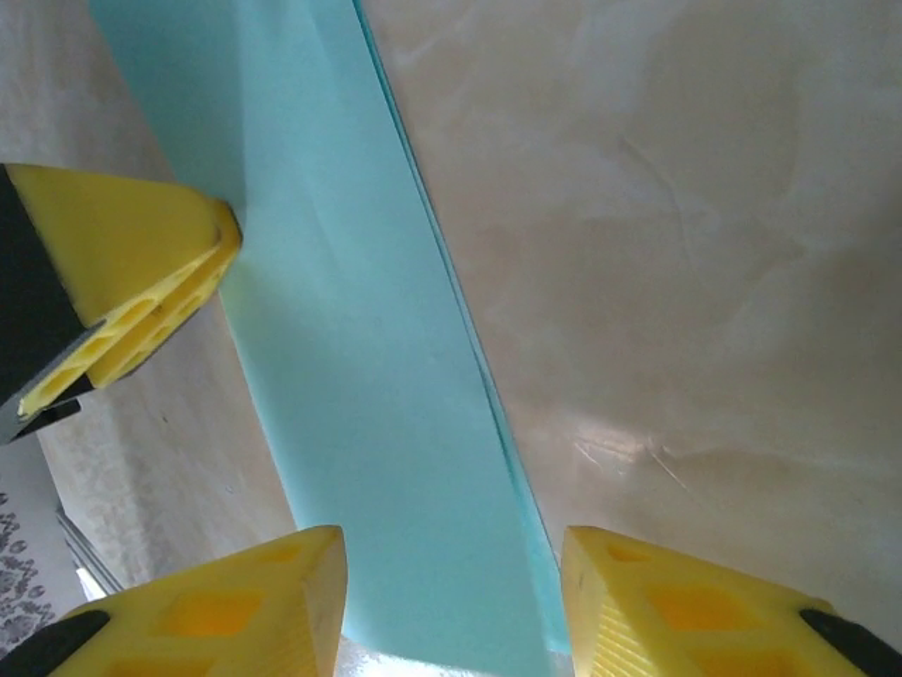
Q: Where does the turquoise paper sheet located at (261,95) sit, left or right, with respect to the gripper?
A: left
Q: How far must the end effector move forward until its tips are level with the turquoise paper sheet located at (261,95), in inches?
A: 3.0
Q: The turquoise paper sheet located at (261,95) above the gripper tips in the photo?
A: yes
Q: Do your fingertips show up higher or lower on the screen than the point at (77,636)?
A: higher
